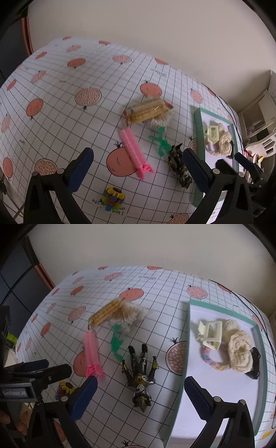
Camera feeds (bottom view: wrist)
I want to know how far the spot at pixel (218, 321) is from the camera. 15.7 centimetres.
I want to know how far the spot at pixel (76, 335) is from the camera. 24.3 centimetres.
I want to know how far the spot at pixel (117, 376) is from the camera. 18.3 centimetres.
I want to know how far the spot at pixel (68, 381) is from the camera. 19.0 centimetres.
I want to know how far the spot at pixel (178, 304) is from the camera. 23.8 centimetres.
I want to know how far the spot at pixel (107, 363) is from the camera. 19.6 centimetres.
